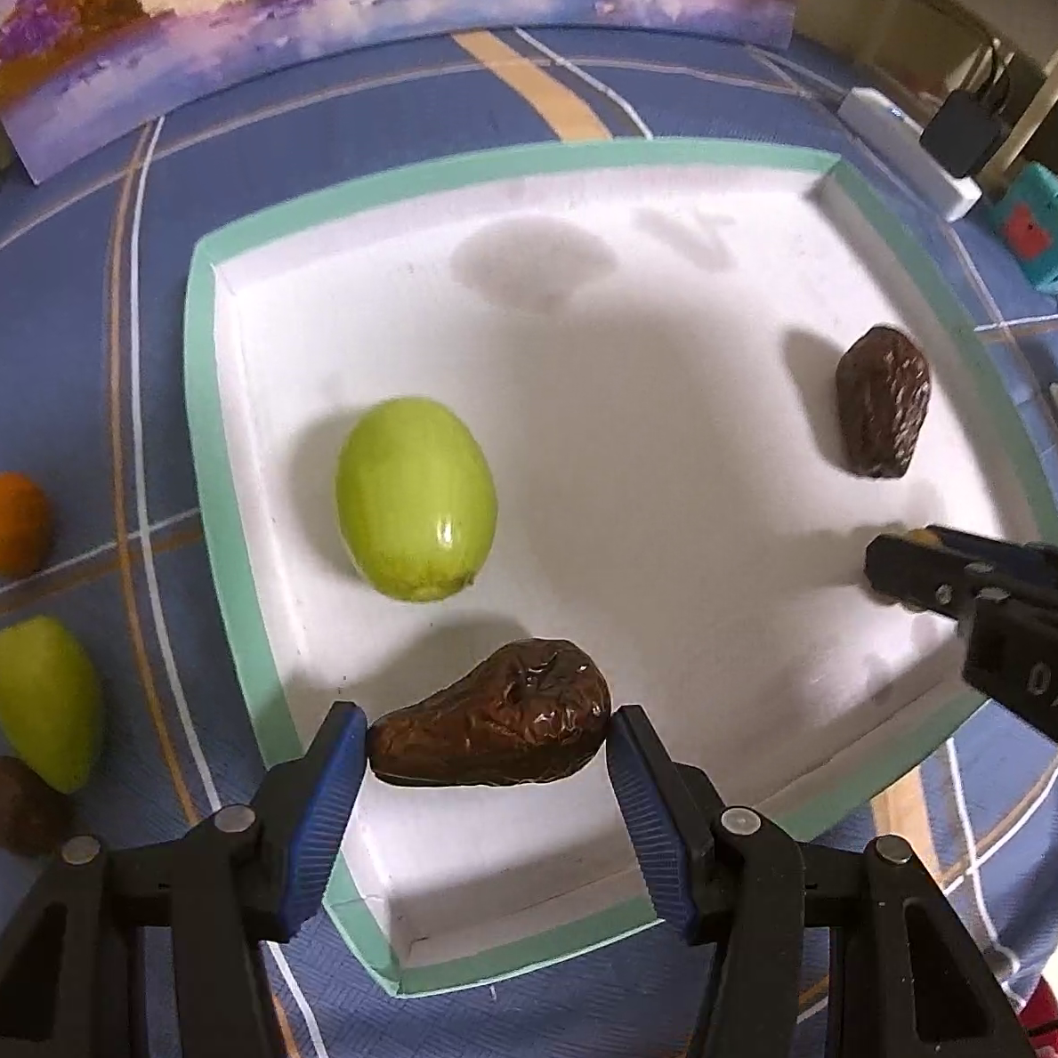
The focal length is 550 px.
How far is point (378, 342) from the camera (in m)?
0.165
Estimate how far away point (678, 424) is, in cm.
16.0
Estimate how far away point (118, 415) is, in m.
0.161
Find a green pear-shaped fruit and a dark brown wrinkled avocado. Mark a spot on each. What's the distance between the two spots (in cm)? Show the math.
Green pear-shaped fruit: at (45, 700), depth: about 11.3 cm
Dark brown wrinkled avocado: at (490, 727), depth: about 10.7 cm
Offset across the image: about 12.2 cm
Depth offset = 11.3 - 10.7 = 0.6 cm
Straight-line distance = sqrt(offset across the image^2 + depth offset^2) = sqrt(12.2^2 + 0.6^2) = 12.2 cm
